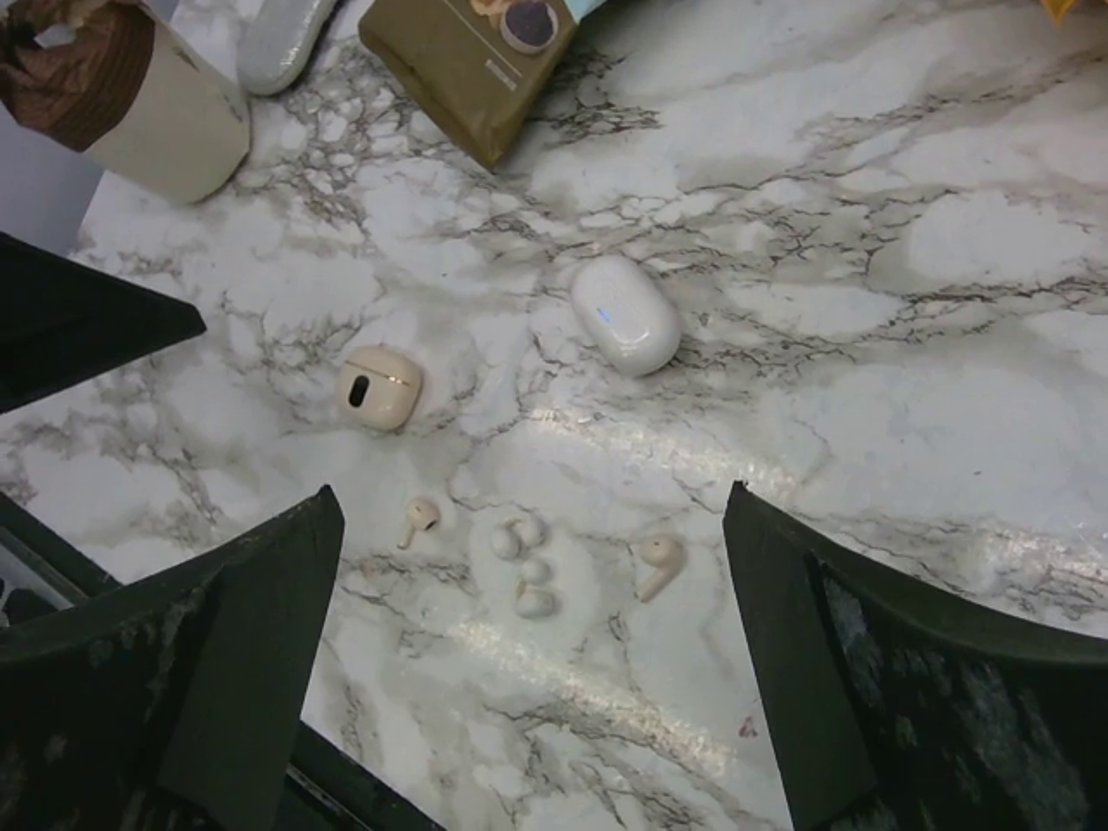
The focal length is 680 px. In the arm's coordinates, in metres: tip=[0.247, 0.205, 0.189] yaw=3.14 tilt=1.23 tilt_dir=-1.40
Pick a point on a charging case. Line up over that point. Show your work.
Charging case: at (632, 324)
Going straight down, the gripper lands at: (723, 574)
Error right in the picture ≈ -0.025 m
Error up in the picture ≈ 0.115 m
Picture right, in the arm's axes = (cos(yaw), sin(yaw)) = (cos(3.14), sin(3.14)) = (-1.000, 0.002)
Picture up, in the arm's axes = (-sin(yaw), cos(yaw)) = (-0.002, -1.000)
Move = error right · picture right + error up · picture up = -0.025 · (-1.000, 0.002) + 0.115 · (-0.002, -1.000) = (0.025, -0.115) m
New position = tip + move = (0.247, 0.205) + (0.025, -0.115) = (0.272, 0.090) m
Distance to move = √(0.025² + (-0.115)²) = 0.118 m
Lined up already (within 0.02 m)? 0.118 ≥ 0.02, so no
